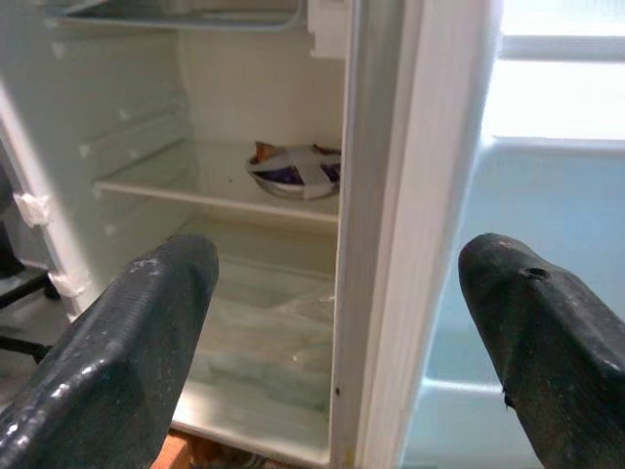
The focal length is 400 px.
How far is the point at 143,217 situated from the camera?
26.70 inches

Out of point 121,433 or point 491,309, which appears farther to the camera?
point 491,309

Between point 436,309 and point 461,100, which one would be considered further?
point 436,309

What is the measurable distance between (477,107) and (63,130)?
524 millimetres

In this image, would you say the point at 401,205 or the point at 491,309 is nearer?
the point at 491,309

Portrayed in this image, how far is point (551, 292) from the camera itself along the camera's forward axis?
71 mm

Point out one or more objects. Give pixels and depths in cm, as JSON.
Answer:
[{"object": "taped bowl", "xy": [293, 170], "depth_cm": 53.5}]

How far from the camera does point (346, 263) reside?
14.09 inches

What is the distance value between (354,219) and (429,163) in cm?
11.0

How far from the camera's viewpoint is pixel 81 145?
540mm

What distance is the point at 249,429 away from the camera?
2.229ft

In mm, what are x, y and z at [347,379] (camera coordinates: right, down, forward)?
(32, 162, 440)

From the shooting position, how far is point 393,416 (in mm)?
342

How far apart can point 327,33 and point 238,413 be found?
62.4cm

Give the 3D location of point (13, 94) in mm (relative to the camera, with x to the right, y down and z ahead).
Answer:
(-347, -157, 450)

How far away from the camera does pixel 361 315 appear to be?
1.244 feet

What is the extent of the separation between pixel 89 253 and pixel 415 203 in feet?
1.735

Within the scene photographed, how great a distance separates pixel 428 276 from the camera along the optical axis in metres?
0.254
